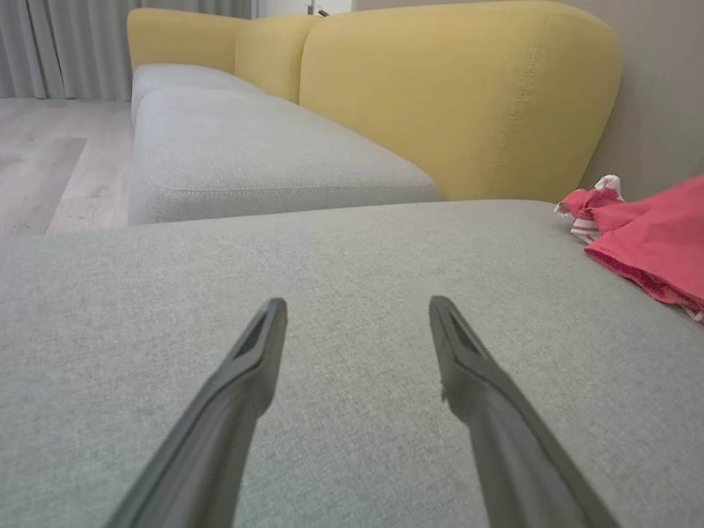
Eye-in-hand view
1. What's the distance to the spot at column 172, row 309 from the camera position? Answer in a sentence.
Measured from the camera, the spot at column 172, row 309 is 8.1in away.
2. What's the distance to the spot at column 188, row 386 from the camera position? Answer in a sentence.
Measured from the camera, the spot at column 188, row 386 is 6.3in away.
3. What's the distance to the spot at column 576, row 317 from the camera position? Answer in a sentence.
Measured from the camera, the spot at column 576, row 317 is 10.0in away.
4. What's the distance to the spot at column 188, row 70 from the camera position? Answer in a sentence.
Measured from the camera, the spot at column 188, row 70 is 73.2in away.
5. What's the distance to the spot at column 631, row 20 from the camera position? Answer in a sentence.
Measured from the camera, the spot at column 631, row 20 is 27.0in away.
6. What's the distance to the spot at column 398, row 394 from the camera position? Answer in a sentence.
Measured from the camera, the spot at column 398, row 394 is 6.8in away.
